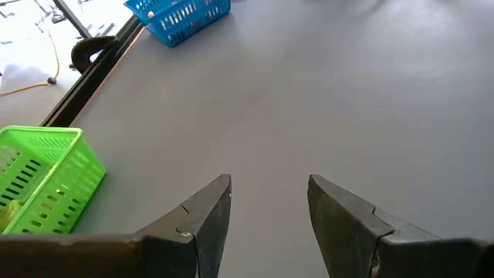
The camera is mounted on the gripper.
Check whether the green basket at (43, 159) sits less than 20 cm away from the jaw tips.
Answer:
no
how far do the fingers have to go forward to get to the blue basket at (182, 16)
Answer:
approx. 31.9 cm
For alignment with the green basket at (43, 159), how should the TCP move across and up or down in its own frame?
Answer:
left 24.9 cm, then down 6.2 cm
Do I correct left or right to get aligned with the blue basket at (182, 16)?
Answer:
left
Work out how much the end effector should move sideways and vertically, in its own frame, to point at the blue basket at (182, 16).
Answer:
left 11.2 cm, then up 10.5 cm
